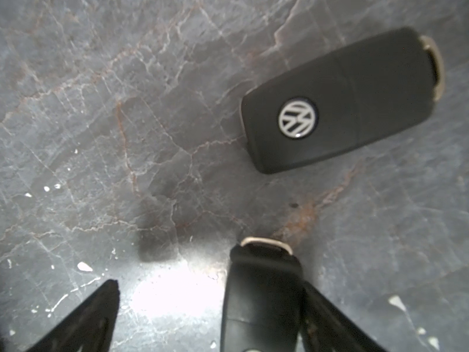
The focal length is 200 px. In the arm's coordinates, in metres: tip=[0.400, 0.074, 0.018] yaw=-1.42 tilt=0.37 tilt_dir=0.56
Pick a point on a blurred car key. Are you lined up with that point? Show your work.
Blurred car key: pixel (264, 299)
Going straight down, the gripper lands at: (212, 277)
Gap right in the image ≈ 0.023 m
Gap up in the image ≈ 0.008 m (measured in the arm's xy plane; from this camera angle, the point appears below the landing spot)
Image right, in the arm's axes = (cos(yaw), sin(yaw)) = (cos(-1.42), sin(-1.42)) = (0.150, -0.989)
Image up, in the arm's axes = (-sin(yaw), cos(yaw)) = (0.989, 0.150)
Move = gap right · image right + gap up · image up = 0.023 · (0.150, -0.989) + 0.008 · (0.989, 0.150) = (0.011, -0.022) m
New position = tip + move = (0.400, 0.074) + (0.011, -0.022) = (0.411, 0.052) m
Length of the move = √(0.011² + (-0.022)²) = 0.025 m
Lined up (within 0.02 m)? 0.025 ≥ 0.02, so no
